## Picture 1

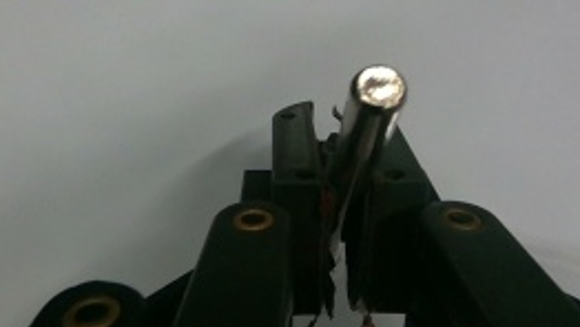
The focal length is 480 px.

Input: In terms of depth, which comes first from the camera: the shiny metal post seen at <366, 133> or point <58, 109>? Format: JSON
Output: {"answer": "shiny metal post seen at <366, 133>"}
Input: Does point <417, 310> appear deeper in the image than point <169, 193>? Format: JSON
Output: {"answer": false}
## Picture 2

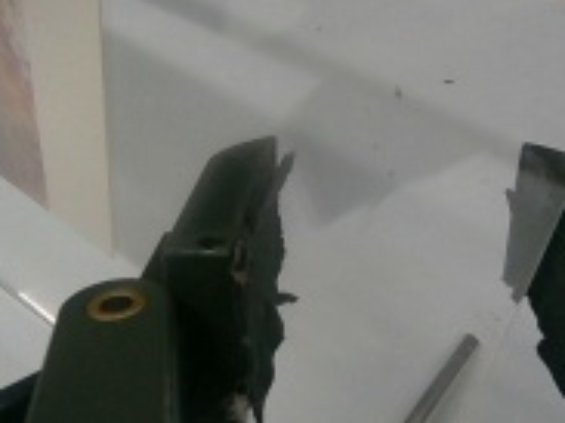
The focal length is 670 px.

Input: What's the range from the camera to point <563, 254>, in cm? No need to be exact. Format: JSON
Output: {"answer_cm": 8}
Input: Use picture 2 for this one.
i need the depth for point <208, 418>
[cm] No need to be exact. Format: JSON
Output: {"answer_cm": 8}
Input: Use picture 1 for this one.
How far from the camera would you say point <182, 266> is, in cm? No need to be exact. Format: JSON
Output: {"answer_cm": 11}
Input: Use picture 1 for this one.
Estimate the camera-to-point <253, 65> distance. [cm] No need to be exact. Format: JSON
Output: {"answer_cm": 14}
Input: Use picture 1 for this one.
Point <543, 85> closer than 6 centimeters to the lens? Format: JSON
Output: {"answer": false}
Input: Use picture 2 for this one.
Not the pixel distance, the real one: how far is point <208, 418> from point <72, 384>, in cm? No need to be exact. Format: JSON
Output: {"answer_cm": 2}
